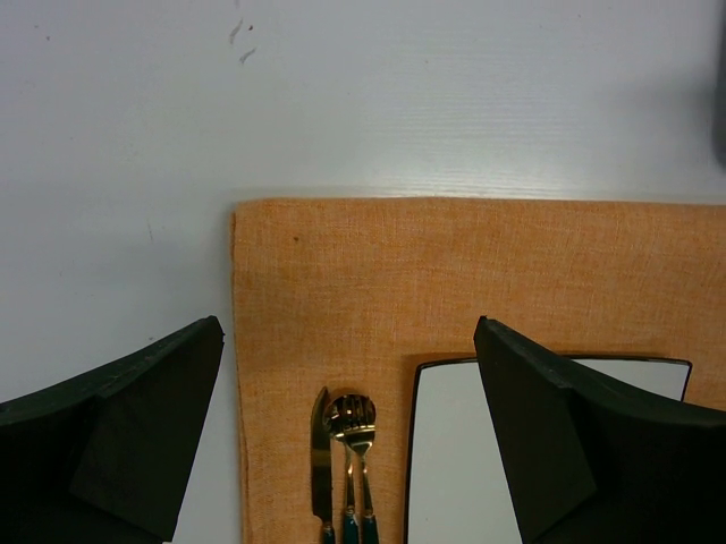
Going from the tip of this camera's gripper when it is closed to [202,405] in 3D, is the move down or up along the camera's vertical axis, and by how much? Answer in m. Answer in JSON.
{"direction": "down", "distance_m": 0.021}

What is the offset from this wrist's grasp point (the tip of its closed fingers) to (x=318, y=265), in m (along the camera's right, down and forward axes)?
(-0.026, -0.023, 0.147)

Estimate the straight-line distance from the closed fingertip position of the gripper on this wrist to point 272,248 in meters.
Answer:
0.16

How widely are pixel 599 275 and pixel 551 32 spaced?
182mm

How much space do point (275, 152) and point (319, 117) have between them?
0.04m

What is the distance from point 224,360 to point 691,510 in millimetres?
313

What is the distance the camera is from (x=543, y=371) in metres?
0.10

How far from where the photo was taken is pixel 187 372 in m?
0.12

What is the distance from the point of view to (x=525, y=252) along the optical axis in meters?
0.32

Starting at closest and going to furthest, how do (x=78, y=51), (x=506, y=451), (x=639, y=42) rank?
(x=506, y=451)
(x=78, y=51)
(x=639, y=42)

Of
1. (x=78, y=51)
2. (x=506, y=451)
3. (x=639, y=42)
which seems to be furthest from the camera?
(x=639, y=42)

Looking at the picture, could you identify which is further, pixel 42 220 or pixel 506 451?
pixel 42 220

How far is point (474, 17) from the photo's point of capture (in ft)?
1.03

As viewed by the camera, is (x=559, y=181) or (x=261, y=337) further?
(x=559, y=181)

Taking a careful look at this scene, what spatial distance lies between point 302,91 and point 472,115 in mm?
124

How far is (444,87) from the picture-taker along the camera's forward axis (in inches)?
12.60

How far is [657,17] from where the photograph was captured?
325 millimetres

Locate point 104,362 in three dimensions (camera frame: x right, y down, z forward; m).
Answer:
(-0.193, 0.066, 0.325)

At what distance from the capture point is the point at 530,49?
321 mm

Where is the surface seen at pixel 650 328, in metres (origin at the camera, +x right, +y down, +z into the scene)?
(0.222, 0.044, 0.345)

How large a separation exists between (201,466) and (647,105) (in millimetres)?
437

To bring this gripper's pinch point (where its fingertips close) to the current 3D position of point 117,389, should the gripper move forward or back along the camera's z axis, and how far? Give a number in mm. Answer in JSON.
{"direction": "back", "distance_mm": 62}

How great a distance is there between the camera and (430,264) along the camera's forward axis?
1.038 feet

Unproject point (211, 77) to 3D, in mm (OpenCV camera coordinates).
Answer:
(-109, -136, 307)

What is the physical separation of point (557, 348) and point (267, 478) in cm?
24.0

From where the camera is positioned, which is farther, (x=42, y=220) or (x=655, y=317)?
(x=655, y=317)

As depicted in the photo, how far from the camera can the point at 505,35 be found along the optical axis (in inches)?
12.54
